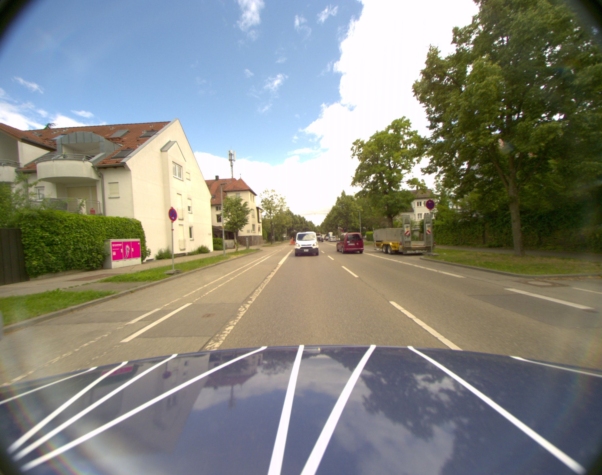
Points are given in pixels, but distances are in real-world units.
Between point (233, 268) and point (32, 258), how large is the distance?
7775 millimetres

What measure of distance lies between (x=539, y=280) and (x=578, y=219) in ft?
24.4

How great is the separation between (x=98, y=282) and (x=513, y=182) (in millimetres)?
17992

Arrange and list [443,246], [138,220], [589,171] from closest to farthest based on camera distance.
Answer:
[589,171] → [138,220] → [443,246]

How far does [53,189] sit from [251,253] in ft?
47.9

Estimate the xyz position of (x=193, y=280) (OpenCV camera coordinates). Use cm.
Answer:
(-458, 171, 887)

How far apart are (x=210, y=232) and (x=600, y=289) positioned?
2709cm

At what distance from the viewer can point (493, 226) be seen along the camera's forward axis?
14.9 m

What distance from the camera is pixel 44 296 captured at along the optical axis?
620 cm

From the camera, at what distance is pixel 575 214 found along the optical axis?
1013 cm

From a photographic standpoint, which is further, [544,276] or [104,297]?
[544,276]

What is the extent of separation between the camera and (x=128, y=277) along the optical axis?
8.70m

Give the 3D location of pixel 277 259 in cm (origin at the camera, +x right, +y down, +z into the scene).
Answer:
(-188, 150, 1614)

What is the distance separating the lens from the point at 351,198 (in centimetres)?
4890

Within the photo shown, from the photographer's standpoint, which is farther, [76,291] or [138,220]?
[138,220]

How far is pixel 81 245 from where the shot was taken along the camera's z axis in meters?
9.98

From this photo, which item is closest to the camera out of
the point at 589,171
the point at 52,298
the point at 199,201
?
the point at 52,298

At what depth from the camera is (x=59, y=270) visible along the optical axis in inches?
362

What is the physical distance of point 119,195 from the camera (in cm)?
1400

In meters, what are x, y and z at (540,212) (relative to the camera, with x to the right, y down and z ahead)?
(13.39, -1.57, 11.89)

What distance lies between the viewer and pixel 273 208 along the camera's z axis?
1588 inches

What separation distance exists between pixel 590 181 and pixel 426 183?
1530cm
